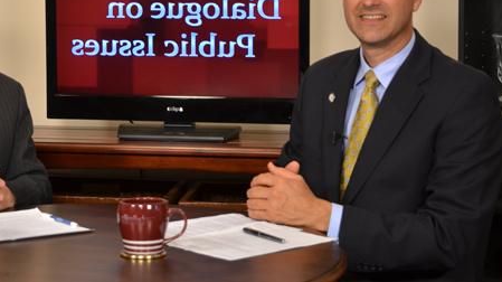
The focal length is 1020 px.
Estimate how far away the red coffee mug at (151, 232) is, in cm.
201.6
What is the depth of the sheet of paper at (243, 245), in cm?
223.4
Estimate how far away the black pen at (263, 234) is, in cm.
225.2
